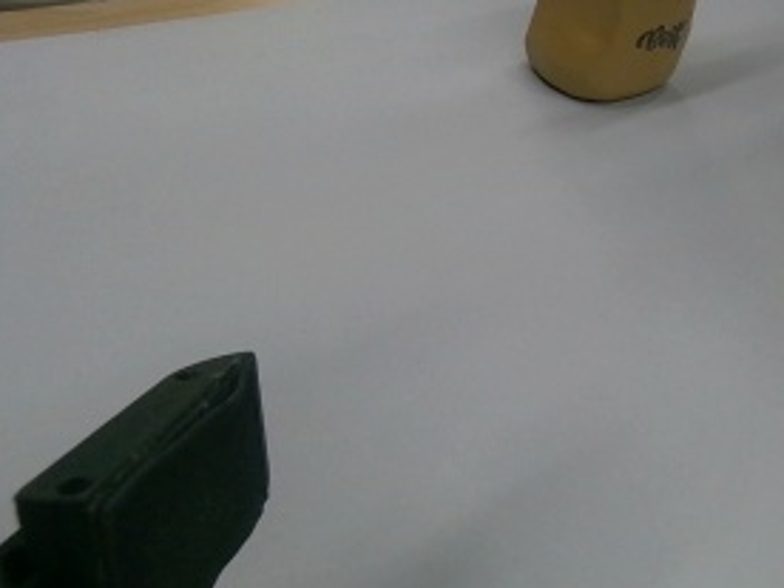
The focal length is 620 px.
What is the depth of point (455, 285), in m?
0.217
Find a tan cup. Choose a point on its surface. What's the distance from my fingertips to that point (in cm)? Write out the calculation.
Where the fingertips would meet: at (530, 382), depth ≈ 11.4 cm
Tan cup: at (603, 44), depth ≈ 29.6 cm
Ahead = object depth - fingertip depth = 29.6 - 11.4 = 18.2 cm
Right of the fingertips ≈ 5.1 cm
Down from the fingertips ≈ -15.1 cm
Straight-line distance = √(ahead² + right² + down²) = √(18.2² + 5.1² + (-15.1)²) = 24.2 cm
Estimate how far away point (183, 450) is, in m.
0.070
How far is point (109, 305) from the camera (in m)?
0.195
